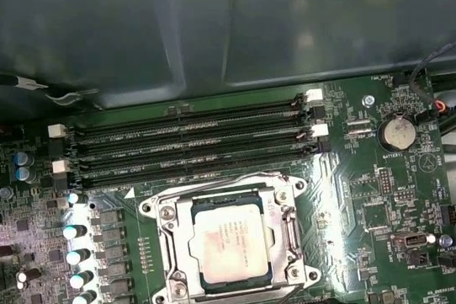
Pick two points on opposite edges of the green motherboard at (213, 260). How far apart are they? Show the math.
True size: about 27.7 cm
Opposite edges: (6, 285), (454, 232)
Size in the image = sqrt((454 - 6)^2 + (285 - 232)^2) = 451 px
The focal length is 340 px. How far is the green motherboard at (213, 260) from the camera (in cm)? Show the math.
Depth = focal length * true size / size in the image = 340 * 27.7 / 451 = 20.9 cm
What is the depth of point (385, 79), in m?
0.211
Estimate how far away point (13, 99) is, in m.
0.171
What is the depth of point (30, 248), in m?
0.198
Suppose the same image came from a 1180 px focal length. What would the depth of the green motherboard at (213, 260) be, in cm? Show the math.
Depth = focal length * true size / size in the image = 1180 * 27.7 / 451 = 72.5 cm
